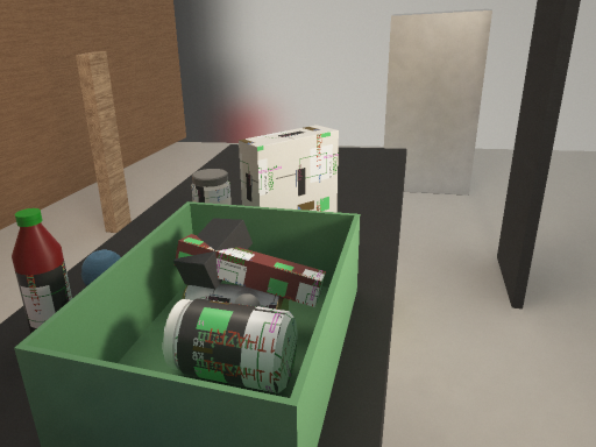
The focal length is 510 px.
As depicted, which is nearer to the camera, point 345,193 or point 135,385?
point 135,385

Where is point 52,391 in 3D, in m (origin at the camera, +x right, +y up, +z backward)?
(-0.222, -0.154, -0.438)

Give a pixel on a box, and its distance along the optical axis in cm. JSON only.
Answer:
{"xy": [291, 169], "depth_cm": 82.0}

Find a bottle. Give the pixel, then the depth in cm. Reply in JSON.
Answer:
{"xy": [38, 269], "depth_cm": 58.5}

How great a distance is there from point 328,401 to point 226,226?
25.9cm

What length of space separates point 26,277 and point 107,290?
11.9cm

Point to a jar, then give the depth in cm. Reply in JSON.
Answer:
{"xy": [232, 343], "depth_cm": 51.9}

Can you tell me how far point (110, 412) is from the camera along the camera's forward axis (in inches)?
16.90

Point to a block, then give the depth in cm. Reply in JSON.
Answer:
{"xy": [217, 240], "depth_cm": 65.4}

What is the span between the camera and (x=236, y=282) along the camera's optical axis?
63.6 cm

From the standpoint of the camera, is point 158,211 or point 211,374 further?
point 158,211

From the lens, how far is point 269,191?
80.8cm

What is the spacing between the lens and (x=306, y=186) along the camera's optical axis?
0.850 m

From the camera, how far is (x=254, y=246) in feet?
2.509

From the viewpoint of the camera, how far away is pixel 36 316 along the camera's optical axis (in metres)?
0.607

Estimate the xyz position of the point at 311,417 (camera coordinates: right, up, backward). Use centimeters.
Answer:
(1.1, -16.7, -44.4)

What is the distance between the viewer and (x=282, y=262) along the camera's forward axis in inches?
25.71

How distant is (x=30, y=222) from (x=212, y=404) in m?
0.343

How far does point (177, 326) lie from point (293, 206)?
1.177ft

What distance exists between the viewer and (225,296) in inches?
25.37
